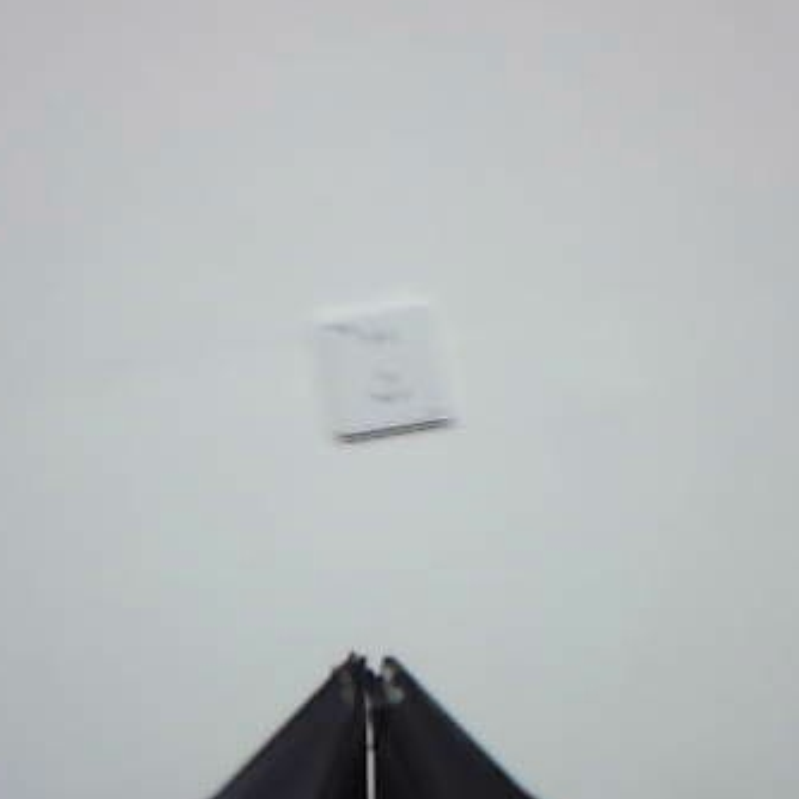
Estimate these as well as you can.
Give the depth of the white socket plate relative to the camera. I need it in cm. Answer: 80.6
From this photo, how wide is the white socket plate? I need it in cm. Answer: 9.6
